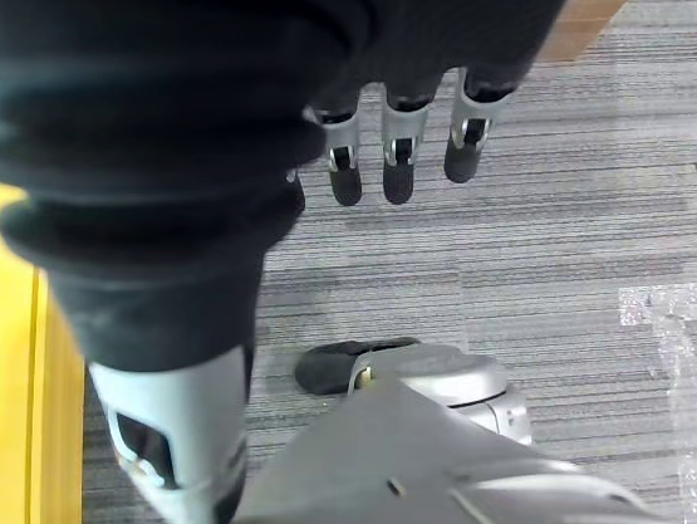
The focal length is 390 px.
If you measured straight from the surface at 189,449 to the surface at 544,321 with a ruler, what would you get, in meters?
Answer: Approx. 0.612 meters.
please estimate depth for the surface at 544,321
I need it in meters.
Answer: Approx. 0.589 meters.
Depth-wise, which is further back, the surface at 285,62 or the surface at 519,451?
Answer: The surface at 519,451.
From where the camera sits, does the surface at 189,449 lie nearer than the surface at 675,211?
Answer: Yes.
How far into the scene is the surface at 487,270, counting from the camera, in meters?
Answer: Approx. 0.596 meters.
Could you tell me how far apart the surface at 675,211 and the surface at 519,451 really are, in meters?
Answer: Approx. 0.664 meters.
Depth to the surface at 686,146, please. I need it in meters.
Answer: Approx. 0.642 meters.
